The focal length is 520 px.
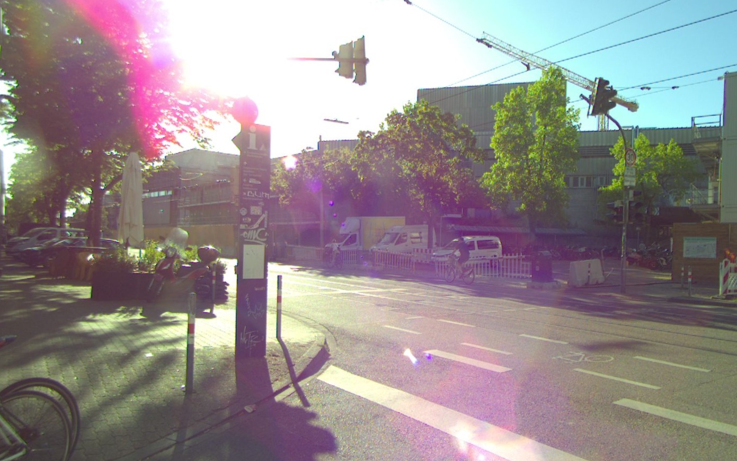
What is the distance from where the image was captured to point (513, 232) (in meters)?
56.1

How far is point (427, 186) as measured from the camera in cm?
3265

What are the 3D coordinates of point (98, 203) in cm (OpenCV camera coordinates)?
(-1119, -107, 2133)

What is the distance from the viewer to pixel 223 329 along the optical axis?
8069 mm

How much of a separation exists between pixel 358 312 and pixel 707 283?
52.0 ft

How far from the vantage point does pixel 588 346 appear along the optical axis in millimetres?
7770

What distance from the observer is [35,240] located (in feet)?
94.4

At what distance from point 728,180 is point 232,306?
951 inches

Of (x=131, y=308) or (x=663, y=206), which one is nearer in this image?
(x=131, y=308)

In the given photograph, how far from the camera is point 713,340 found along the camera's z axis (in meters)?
8.61

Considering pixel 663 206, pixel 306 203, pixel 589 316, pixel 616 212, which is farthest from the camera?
pixel 663 206

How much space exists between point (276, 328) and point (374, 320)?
2322 mm

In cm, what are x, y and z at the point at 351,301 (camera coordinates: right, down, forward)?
(-43, 169, 1284)

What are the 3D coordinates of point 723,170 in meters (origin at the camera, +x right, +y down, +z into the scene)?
(15.39, -2.49, 23.13)

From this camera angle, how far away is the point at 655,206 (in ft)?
184

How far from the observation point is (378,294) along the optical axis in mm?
14612

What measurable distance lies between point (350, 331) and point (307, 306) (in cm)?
337

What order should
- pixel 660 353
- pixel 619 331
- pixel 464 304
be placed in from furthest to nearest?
pixel 464 304 → pixel 619 331 → pixel 660 353

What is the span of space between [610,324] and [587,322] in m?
0.41

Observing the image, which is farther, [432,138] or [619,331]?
[432,138]

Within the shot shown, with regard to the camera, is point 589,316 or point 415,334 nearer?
point 415,334

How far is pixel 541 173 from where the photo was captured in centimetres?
4514

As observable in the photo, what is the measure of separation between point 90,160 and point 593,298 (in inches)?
769
